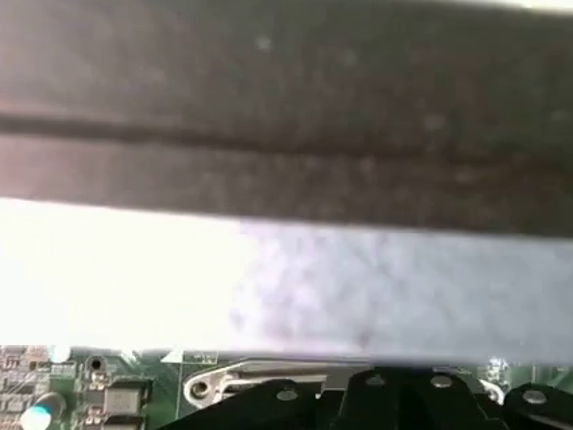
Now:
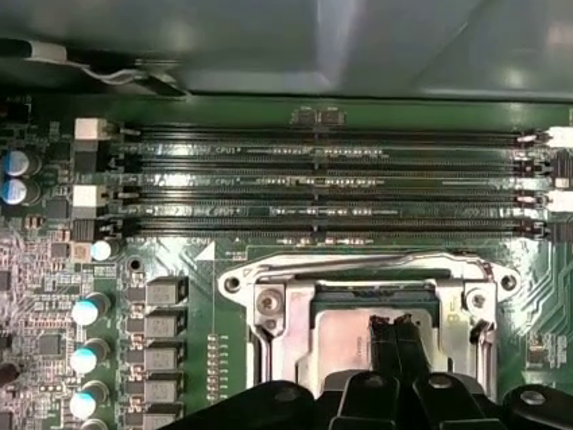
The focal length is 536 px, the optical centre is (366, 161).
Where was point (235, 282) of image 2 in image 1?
[202, 387]
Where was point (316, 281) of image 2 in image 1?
hidden
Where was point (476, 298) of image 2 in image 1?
hidden
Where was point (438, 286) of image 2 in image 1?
hidden
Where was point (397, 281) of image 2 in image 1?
hidden
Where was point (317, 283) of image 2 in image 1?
hidden
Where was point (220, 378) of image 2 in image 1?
out of view
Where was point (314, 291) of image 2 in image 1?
hidden
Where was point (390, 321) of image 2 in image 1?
out of view
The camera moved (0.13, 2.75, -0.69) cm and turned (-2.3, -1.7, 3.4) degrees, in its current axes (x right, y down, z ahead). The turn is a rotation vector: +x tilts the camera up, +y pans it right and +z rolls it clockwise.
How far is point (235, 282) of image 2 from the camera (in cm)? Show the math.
Match in image 1: (202, 387)
Lens distortion: small
Corrected for the turn = (202, 387) rotated by (2.3, 1.7, -3.4) degrees = (234, 369)
Disparity in y = 369 - 282 = 87 px
Pixels from centre = 369 - 161 = 208 px
Depth = (focal length · move down - pixels from centre · move ahead) / disparity = (536 · 2.75 - 208 · (-0.69)) / 87 = (1474 - (-143.52)) / 87 = 1617.52 / 87 = 18.6 cm
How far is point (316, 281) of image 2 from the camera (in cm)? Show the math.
Match in image 1: hidden, so can't triangulate
Estimated depth ≈ 17.9 cm
